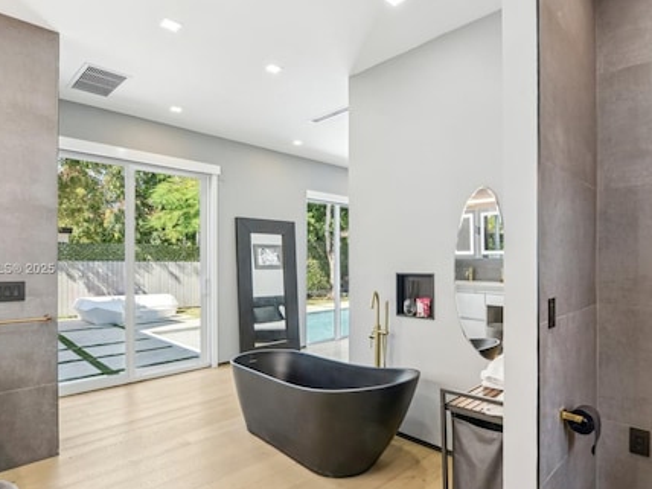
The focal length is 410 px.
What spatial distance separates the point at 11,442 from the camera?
272 centimetres

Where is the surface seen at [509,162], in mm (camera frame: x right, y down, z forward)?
(713, -314, 1572)

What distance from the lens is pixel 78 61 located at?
3.43 m

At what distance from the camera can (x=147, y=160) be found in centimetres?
470

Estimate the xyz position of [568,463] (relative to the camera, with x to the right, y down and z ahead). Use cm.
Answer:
(108, 97, 171)

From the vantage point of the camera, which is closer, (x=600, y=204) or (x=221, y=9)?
(x=600, y=204)

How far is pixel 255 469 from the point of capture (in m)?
2.59

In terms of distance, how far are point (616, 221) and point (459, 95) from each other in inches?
51.2

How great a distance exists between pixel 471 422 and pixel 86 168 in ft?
14.2

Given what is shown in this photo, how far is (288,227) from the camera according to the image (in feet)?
19.5

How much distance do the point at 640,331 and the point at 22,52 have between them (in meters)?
4.04

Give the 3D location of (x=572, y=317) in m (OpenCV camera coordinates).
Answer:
(1.11, 0.33, 1.77)

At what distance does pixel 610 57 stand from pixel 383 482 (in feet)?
8.80

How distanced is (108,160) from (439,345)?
384 cm

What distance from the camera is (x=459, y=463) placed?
190 cm

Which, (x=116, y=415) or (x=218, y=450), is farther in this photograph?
(x=116, y=415)

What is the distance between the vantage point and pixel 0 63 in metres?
2.81

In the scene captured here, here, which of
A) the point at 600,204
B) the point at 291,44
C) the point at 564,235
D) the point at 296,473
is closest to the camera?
the point at 564,235

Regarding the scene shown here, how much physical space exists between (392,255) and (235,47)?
1.93 meters

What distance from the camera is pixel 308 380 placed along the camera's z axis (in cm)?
328

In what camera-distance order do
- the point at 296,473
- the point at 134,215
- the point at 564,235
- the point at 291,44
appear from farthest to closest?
the point at 134,215 > the point at 291,44 > the point at 296,473 > the point at 564,235

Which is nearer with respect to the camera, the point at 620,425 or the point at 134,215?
the point at 620,425

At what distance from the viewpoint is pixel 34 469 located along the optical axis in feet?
8.79
